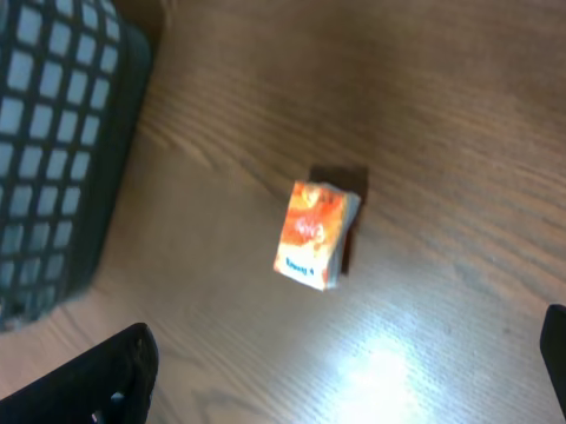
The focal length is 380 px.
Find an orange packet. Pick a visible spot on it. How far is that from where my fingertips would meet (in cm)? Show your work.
Where the fingertips would meet: at (337, 350), depth: about 9.5 cm
Orange packet: at (322, 210), depth: about 28.3 cm
Ahead = object depth - fingertip depth = 28.3 - 9.5 = 18.8 cm
Right of the fingertips: about -1.2 cm
Down from the fingertips: about -3.5 cm
Straight-line distance = sqrt(ahead^2 + right^2 + down^2) = sqrt(18.8^2 + (-1.2)^2 + (-3.5)^2) = 19.2 cm
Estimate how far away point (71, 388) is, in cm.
6.7
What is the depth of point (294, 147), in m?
0.331
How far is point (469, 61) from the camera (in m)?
0.273
